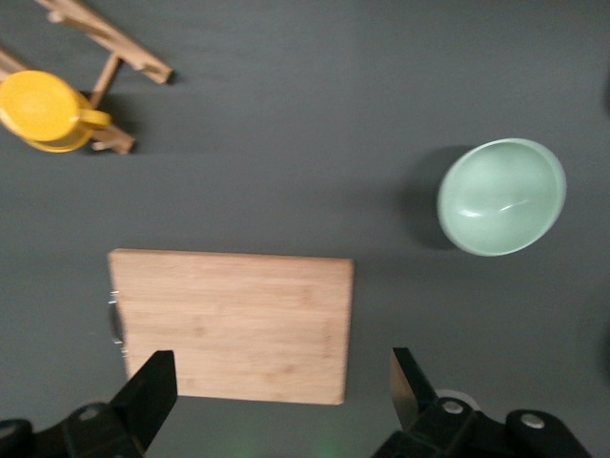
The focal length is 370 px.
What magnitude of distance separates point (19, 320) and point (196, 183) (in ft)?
1.197

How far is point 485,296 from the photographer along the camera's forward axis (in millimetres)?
511

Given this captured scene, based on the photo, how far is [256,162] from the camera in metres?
0.468

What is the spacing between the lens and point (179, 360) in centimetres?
55.7

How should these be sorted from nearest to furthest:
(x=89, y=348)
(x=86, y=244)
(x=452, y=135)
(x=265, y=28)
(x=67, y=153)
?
1. (x=265, y=28)
2. (x=452, y=135)
3. (x=67, y=153)
4. (x=86, y=244)
5. (x=89, y=348)

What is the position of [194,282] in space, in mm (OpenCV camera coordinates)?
(-157, 69, 512)

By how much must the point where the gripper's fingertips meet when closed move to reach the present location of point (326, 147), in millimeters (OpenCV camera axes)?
(33, -168, 293)

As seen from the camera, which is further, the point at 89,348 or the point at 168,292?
the point at 89,348

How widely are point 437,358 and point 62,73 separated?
0.627 metres

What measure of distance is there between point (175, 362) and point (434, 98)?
51.2cm

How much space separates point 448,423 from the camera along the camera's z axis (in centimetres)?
9.8

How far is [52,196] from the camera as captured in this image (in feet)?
1.623

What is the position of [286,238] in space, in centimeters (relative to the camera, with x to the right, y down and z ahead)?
(-2.9, 0.7, 49.8)

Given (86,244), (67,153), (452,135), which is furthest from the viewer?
(86,244)

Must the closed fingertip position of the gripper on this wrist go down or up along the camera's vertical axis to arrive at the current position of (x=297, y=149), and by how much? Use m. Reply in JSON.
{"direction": "up", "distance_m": 0.166}

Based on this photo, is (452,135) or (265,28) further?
(452,135)

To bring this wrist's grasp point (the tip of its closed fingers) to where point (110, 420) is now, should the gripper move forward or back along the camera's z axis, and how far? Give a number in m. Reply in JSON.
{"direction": "back", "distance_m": 0.063}

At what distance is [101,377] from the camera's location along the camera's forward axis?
0.587 m

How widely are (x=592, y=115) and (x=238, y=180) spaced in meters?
0.432

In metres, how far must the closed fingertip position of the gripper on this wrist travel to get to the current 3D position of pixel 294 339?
0.379

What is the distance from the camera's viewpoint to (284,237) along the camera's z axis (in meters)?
0.497

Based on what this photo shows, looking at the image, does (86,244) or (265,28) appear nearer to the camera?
(265,28)

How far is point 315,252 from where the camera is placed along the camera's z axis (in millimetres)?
502

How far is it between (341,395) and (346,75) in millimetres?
453

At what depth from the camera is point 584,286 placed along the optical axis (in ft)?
1.639

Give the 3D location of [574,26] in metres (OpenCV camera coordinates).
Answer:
(0.293, -0.227, 0.404)

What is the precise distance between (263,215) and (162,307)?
0.664ft
